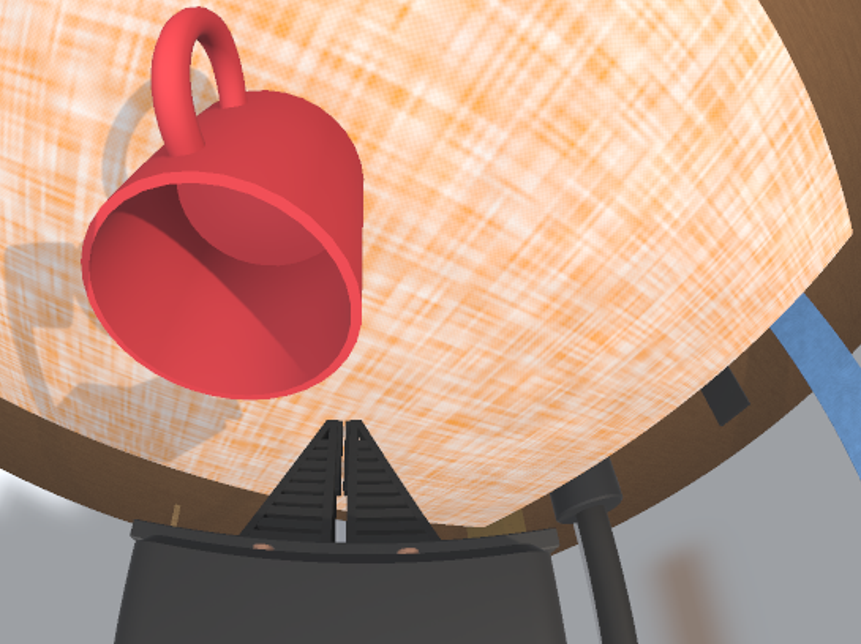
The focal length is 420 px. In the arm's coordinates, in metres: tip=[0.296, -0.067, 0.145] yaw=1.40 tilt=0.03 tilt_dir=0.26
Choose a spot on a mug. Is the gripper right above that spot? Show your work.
Mug: at (226, 251)
Where the gripper would land: (350, 259)
Offset right in the picture ≈ -0.058 m
Offset up in the picture ≈ 0.008 m
Picture right, in the arm's axes = (cos(yaw), sin(yaw)) = (cos(1.40), sin(1.40)) = (0.170, 0.985)
Picture up, in the arm's axes = (-sin(yaw), cos(yaw)) = (-0.985, 0.170)
Move = offset right * picture right + offset up * picture up = -0.058 * (0.170, 0.985) + 0.008 * (-0.985, 0.170) = (-0.018, -0.056) m
Goal = tip + move = (0.296, -0.067) + (-0.018, -0.056) = (0.278, -0.123) m
Distance to move = sqrt((-0.018)^2 + (-0.056)^2) = 0.059 m
Lined up (within 0.02 m)? 0.059 >= 0.02, so no
